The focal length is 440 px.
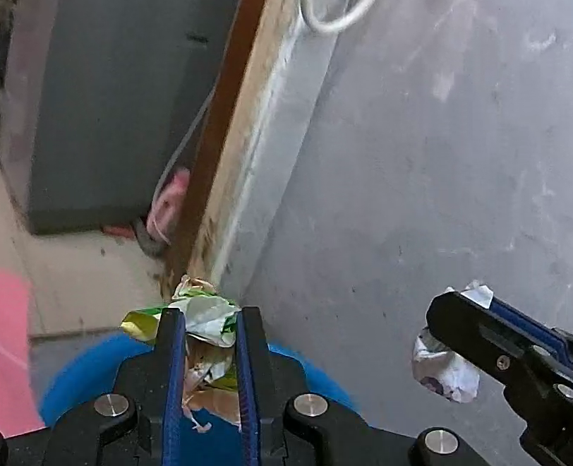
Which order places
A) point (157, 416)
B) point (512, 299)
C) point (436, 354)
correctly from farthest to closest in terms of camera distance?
point (512, 299), point (436, 354), point (157, 416)

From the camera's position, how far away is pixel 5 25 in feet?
3.615

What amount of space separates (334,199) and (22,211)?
2.631ft

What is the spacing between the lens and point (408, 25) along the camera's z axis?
0.670 metres

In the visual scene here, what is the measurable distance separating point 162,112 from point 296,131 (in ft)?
1.367

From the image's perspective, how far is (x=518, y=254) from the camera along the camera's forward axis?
1.864 ft

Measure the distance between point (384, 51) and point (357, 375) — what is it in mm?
597

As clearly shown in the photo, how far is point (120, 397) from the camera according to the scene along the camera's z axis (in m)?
0.075

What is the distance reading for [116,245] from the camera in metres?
1.147

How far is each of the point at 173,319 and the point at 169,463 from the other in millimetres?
44

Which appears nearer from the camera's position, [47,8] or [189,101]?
[47,8]

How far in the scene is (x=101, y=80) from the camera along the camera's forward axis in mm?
913

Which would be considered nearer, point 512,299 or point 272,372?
point 272,372

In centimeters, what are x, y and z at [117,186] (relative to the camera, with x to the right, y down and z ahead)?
(-45.8, -12.5, 111.1)

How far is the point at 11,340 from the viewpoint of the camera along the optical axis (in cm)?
22.2

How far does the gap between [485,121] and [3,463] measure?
67.4cm

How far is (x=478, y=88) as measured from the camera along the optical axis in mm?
594

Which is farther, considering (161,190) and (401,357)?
(161,190)

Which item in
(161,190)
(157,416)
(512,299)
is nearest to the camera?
(157,416)

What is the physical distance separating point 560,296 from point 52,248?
3.686 ft

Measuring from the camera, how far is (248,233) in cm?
95.3

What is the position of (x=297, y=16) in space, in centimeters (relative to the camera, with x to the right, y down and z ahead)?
(3.3, -39.5, 73.0)

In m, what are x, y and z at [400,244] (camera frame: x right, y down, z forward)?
(0.196, 0.021, 0.724)
